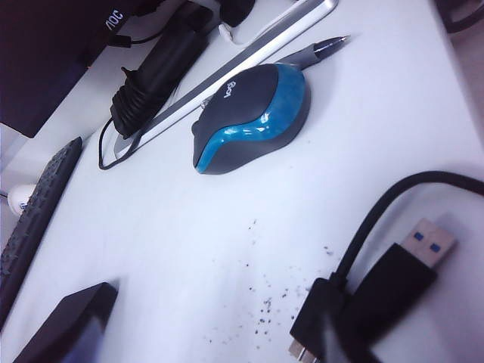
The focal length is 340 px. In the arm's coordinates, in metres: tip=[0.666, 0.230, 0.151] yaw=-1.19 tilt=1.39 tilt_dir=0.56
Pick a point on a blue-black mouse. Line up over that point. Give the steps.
Blue-black mouse: pixel (254, 113)
Spot straight below the gripper: (317, 358)
Offset right in the image ~ -0.003 m
Offset up in the image ~ 0.117 m
Image right, in the arm's axes = (cos(yaw), sin(yaw)) = (cos(-1.19), sin(-1.19)) = (0.372, -0.928)
Image up, in the arm's axes = (-sin(yaw), cos(yaw)) = (0.928, 0.372)
Move = offset right * image right + offset up * image up = -0.003 * (0.372, -0.928) + 0.117 * (0.928, 0.372) = (0.107, 0.046) m
Goal = tip + move = (0.666, 0.230) + (0.107, 0.046) = (0.773, 0.276) m
Distance to move = sqrt(0.107**2 + 0.046**2) = 0.116 m
Already lined up (within 0.02 m)? 0.116 >= 0.02, so no
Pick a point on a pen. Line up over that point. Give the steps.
Pen: pixel (318, 50)
Spot straight below the gripper: (317, 358)
Offset right in the image ~ 0.035 m
Offset up in the image ~ 0.165 m
Image right, in the arm's axes = (cos(yaw), sin(yaw)) = (cos(-1.19), sin(-1.19)) = (0.372, -0.928)
Image up, in the arm's axes = (-sin(yaw), cos(yaw)) = (0.928, 0.372)
Move = offset right * image right + offset up * image up = 0.035 * (0.372, -0.928) + 0.165 * (0.928, 0.372) = (0.166, 0.029) m
Goal = tip + move = (0.666, 0.230) + (0.166, 0.029) = (0.832, 0.259) m
Distance to move = sqrt(0.166**2 + 0.029**2) = 0.169 m
Already lined up (within 0.02 m)? 0.169 >= 0.02, so no
